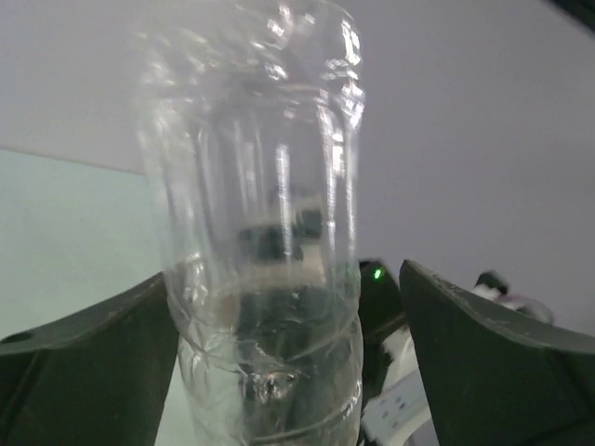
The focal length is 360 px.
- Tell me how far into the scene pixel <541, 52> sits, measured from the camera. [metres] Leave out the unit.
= 0.778
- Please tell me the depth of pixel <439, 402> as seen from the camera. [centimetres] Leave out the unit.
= 11.1
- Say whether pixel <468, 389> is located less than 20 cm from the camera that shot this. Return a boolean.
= true
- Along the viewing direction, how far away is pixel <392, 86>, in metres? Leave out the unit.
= 0.785
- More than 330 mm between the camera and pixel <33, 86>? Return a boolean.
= true
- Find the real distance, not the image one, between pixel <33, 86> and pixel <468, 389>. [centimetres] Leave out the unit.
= 76.4
